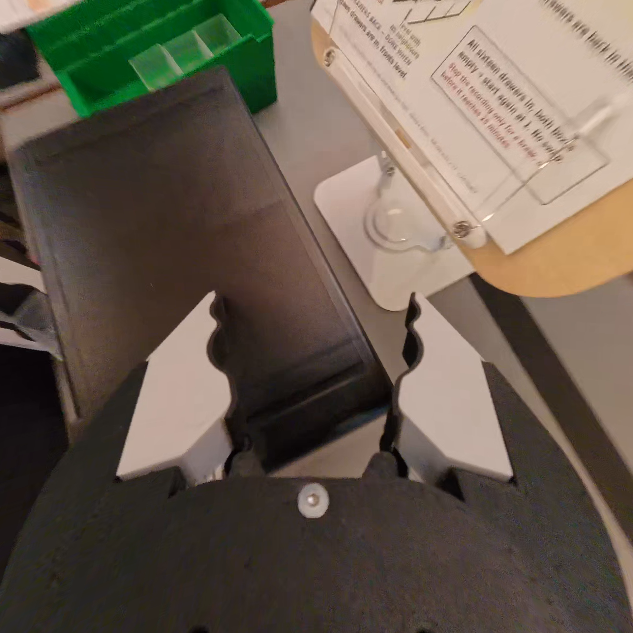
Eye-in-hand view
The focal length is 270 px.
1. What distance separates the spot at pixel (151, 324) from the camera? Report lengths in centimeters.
14.8 cm
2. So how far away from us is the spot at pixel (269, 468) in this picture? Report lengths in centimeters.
13.2 cm
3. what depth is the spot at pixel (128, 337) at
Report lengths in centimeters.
14.7 cm
